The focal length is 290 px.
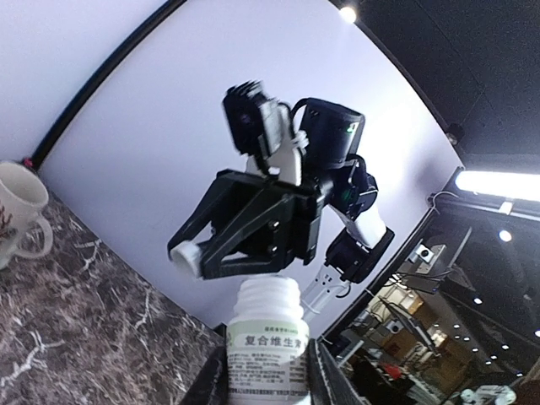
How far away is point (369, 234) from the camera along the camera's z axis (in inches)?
18.85

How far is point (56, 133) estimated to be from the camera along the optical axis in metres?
0.649

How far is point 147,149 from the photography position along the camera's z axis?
0.719 m

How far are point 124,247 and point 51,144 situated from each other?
36.5 cm

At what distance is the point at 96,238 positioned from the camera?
63.5 centimetres

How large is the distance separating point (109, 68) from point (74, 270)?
53.4 centimetres

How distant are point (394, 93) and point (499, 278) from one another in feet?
14.586

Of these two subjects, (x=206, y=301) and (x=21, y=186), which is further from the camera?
(x=206, y=301)

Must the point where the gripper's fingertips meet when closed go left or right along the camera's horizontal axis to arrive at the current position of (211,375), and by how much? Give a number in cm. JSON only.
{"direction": "left", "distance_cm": 1.7}

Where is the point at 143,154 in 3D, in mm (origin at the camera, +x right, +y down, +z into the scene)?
(-318, -131, 718)

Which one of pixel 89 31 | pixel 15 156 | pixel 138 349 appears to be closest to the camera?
pixel 138 349

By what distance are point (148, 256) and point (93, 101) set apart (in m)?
0.464

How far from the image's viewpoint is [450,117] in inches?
108.39

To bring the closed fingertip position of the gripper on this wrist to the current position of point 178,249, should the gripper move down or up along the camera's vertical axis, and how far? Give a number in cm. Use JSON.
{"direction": "up", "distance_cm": 2.5}

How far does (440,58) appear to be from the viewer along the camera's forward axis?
232.4cm

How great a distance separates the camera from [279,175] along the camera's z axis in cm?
24.0

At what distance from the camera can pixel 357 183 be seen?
330mm

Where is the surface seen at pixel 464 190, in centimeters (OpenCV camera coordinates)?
(59.2, -4.1, 70.9)

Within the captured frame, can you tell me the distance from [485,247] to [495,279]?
2.321 feet

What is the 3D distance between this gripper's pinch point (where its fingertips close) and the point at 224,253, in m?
0.097

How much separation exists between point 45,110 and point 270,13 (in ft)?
2.208

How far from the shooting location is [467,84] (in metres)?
2.256

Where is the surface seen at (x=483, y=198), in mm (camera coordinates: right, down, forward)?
(597, -15, 629)

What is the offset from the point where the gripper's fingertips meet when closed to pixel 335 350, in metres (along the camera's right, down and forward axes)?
(0.235, 0.425, 0.755)

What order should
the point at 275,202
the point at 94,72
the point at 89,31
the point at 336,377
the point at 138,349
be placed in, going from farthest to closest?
the point at 94,72 → the point at 89,31 → the point at 138,349 → the point at 275,202 → the point at 336,377

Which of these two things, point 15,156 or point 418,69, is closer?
point 15,156
